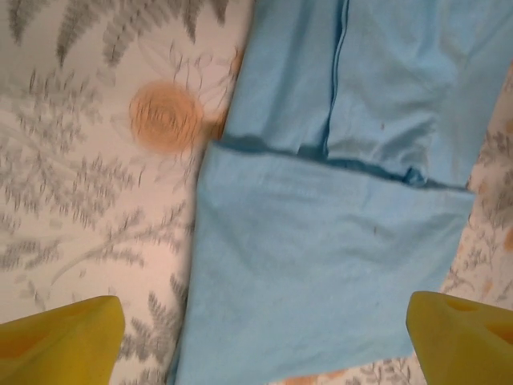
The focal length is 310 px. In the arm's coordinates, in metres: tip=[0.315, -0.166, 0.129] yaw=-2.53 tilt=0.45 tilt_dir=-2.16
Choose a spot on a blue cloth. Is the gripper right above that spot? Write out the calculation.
Blue cloth: at (321, 230)
Going straight down, the gripper lands at: (187, 199)
Offset right in the image ≈ 0.091 m
Offset up in the image ≈ -0.032 m
Image right, in the arm's axes = (cos(yaw), sin(yaw)) = (cos(-2.53), sin(-2.53)) = (-0.819, -0.574)
Image up, in the arm's axes = (-sin(yaw), cos(yaw)) = (0.574, -0.819)
Move = offset right * image right + offset up * image up = 0.091 * (-0.819, -0.574) + (-0.032) * (0.574, -0.819) = (-0.093, -0.026) m
Goal = tip + move = (0.315, -0.166) + (-0.093, -0.026) = (0.222, -0.192) m
Length of the move = sqrt((-0.093)^2 + (-0.026)^2) = 0.097 m
Lined up (within 0.02 m)? 0.097 >= 0.02, so no
